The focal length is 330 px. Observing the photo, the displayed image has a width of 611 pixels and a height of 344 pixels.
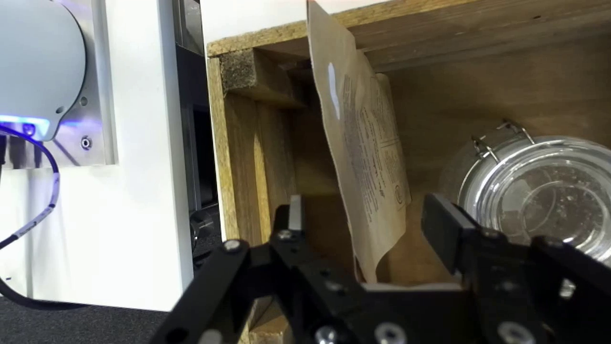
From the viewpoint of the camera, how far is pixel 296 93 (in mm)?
276

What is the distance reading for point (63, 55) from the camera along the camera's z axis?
345 millimetres

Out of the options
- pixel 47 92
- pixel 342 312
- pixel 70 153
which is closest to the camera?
pixel 342 312

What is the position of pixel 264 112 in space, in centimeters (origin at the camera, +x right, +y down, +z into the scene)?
(-3.0, -4.8, 26.6)

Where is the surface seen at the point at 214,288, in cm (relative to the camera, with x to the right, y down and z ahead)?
(-2.5, 3.3, 9.3)

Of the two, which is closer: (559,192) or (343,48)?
(343,48)

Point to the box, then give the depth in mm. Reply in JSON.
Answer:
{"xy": [241, 162], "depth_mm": 220}

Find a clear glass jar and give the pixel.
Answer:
[549,191]

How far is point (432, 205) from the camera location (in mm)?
151

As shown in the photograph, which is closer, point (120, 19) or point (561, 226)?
point (561, 226)

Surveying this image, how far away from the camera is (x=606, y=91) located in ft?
0.858

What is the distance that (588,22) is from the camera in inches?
8.66

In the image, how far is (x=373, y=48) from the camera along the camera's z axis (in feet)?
0.733

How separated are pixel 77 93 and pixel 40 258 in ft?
0.743

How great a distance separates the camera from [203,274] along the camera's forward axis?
0.328 feet

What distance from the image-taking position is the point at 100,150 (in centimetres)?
37.4

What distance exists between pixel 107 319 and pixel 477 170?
1689 mm

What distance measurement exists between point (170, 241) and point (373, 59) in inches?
11.34

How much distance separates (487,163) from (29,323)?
6.989ft
